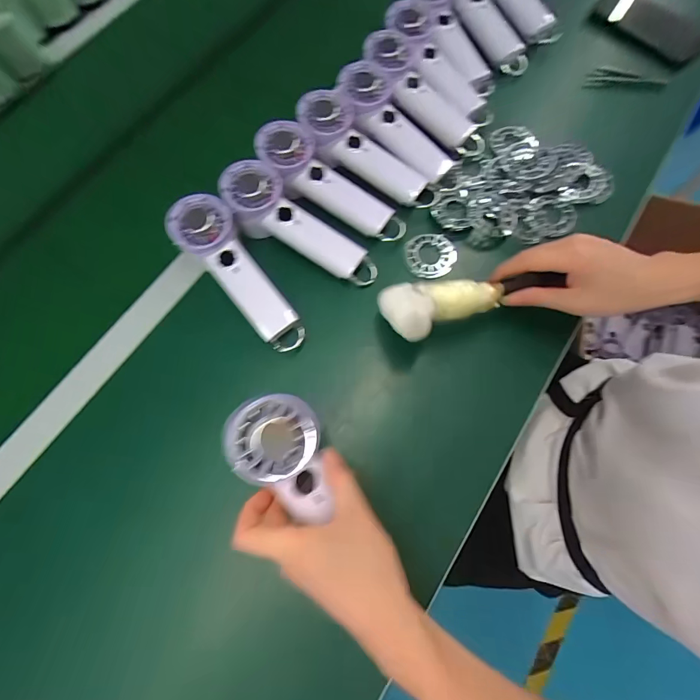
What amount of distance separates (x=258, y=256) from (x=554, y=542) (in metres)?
0.478

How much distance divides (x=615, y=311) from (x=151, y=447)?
0.516 metres

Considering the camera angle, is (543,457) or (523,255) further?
(543,457)

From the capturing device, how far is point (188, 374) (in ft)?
1.426

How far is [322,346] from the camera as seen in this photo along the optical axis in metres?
0.442

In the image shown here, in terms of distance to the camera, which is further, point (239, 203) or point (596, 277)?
point (239, 203)

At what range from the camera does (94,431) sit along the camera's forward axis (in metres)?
0.408

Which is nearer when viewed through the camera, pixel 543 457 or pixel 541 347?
pixel 541 347

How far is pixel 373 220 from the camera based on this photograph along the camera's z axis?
44.4cm

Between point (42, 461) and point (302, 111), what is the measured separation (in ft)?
1.607

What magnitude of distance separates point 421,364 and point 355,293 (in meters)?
0.116

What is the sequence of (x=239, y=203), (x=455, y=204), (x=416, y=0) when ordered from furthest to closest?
(x=416, y=0) > (x=455, y=204) > (x=239, y=203)

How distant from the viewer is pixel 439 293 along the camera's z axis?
34.7cm

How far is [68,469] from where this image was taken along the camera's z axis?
398 mm

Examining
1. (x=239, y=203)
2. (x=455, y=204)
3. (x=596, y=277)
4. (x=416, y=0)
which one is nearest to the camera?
(x=596, y=277)

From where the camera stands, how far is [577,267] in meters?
0.336

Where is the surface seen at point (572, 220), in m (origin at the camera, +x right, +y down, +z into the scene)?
(0.275, -0.161, 0.451)

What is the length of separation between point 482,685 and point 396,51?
65.5cm

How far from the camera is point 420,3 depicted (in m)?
0.519

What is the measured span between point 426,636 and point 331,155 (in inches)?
18.88

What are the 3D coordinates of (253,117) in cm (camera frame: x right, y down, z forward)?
(-23.1, -55.6, 86.5)

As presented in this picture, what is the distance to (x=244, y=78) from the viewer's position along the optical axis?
38.92 inches

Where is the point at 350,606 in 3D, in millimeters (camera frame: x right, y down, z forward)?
(0, 169, 243)
